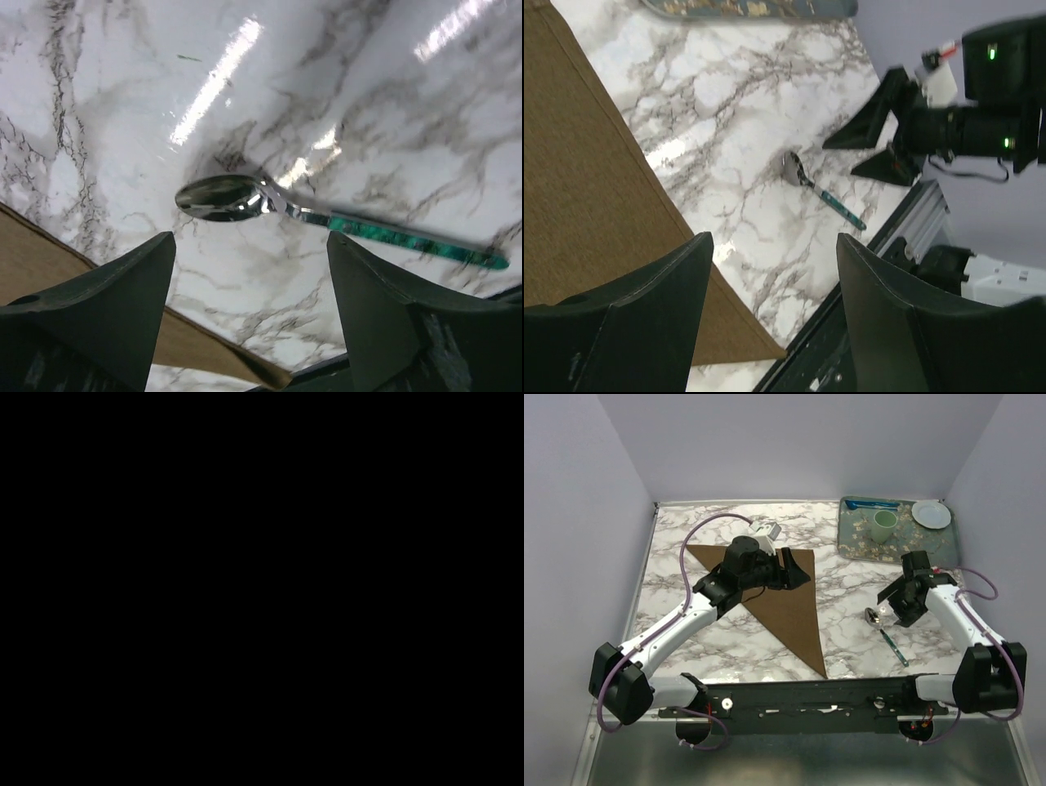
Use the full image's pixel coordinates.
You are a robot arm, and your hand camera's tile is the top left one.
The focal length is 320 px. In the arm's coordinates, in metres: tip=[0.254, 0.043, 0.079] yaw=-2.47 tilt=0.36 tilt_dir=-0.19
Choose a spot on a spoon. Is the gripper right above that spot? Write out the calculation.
Spoon: at (325, 216)
Going straight down, the gripper lands at: (278, 170)
Gap right in the picture ≈ 0.033 m
Gap up in the picture ≈ -0.026 m
Picture right, in the arm's axes = (cos(yaw), sin(yaw)) = (cos(-2.47), sin(-2.47)) = (-0.783, -0.622)
Picture up, in the arm's axes = (-sin(yaw), cos(yaw)) = (0.622, -0.783)
Move = gap right × picture right + gap up × picture up = 0.033 × (-0.783, -0.622) + (-0.026) × (0.622, -0.783) = (-0.042, 0.000) m
New position = tip + move = (0.254, 0.043) + (-0.042, 0.000) = (0.212, 0.043) m
Distance to move = √((-0.042)² + 0.000²) = 0.042 m
Lined up (within 0.02 m)? 0.042 ≥ 0.02, so no
